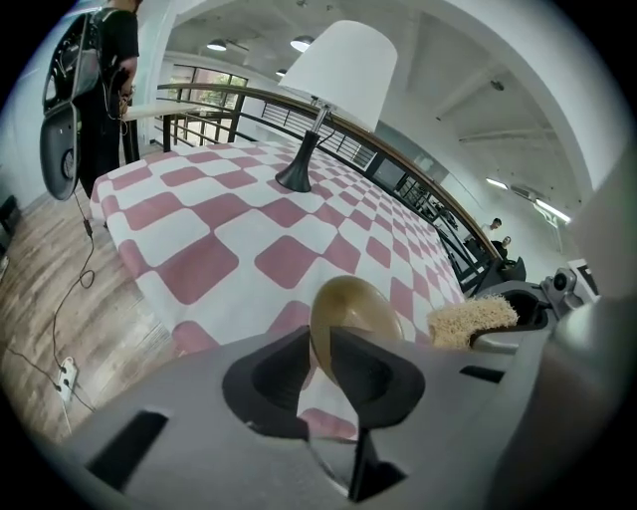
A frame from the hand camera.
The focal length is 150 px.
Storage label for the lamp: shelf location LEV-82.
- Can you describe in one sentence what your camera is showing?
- My gripper is holding a yellowish bowl near a table with a pink-and-white checkered cover and a lamp on it, in a bright room with a few people in the background.
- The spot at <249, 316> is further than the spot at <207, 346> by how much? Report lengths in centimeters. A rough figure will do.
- 4cm.
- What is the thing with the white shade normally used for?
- Giving light
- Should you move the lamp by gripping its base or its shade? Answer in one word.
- Base
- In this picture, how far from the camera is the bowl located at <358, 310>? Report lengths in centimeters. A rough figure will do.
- 15cm.
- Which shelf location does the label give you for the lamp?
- LEV-82
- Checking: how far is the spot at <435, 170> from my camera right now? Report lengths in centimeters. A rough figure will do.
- 455cm.
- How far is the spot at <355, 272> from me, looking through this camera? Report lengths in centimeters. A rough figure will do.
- 25cm.
